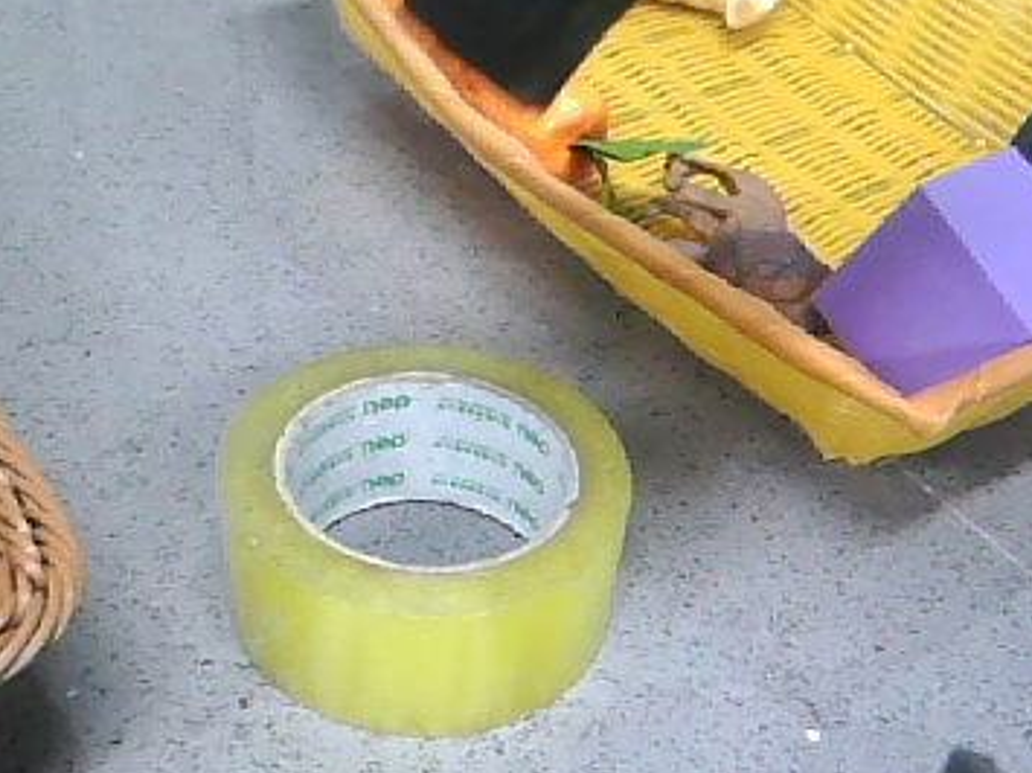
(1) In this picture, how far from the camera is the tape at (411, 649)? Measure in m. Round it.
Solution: Somewhere near 0.35 m.
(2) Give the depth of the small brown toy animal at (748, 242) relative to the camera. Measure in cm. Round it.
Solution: 49 cm from the camera.
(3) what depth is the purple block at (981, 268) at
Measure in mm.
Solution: The purple block at (981, 268) sits about 435 mm away.
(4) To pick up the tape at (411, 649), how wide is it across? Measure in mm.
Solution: Somewhere near 99 mm.
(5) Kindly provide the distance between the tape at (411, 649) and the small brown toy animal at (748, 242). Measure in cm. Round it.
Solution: I get 22 cm.
